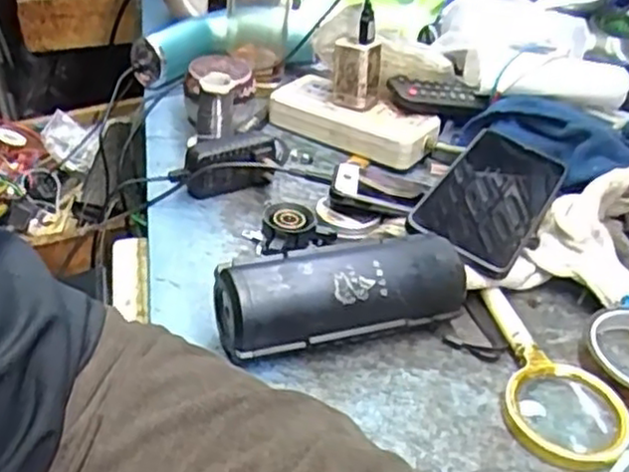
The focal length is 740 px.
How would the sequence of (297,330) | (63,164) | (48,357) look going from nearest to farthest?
(48,357)
(297,330)
(63,164)

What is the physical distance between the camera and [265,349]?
0.426 meters

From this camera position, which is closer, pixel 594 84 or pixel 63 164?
pixel 594 84

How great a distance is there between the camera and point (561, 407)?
428 millimetres

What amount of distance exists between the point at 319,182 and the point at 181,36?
0.299 metres

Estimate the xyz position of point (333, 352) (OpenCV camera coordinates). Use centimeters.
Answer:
(1.2, 7.1, 45.1)

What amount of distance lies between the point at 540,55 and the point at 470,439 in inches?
14.68

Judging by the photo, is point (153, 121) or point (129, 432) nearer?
point (129, 432)

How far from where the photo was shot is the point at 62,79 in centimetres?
193.8

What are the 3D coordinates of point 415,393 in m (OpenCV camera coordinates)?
(0.059, 0.092, 0.431)

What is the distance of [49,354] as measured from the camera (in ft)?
0.912

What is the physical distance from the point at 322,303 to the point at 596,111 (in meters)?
0.373

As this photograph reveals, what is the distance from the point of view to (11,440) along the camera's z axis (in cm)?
27.0

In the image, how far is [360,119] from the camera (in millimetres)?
662

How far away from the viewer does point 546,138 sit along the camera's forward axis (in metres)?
0.617

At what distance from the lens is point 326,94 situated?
0.682m

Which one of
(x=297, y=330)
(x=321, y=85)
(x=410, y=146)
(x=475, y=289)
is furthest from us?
(x=321, y=85)

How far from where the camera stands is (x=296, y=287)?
0.424m

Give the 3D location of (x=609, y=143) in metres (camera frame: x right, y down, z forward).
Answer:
(0.238, -0.074, 0.590)

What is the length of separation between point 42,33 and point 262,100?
0.770m

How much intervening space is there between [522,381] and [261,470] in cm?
21.8

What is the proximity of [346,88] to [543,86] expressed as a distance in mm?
172

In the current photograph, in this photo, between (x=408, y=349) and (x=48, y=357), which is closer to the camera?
(x=48, y=357)
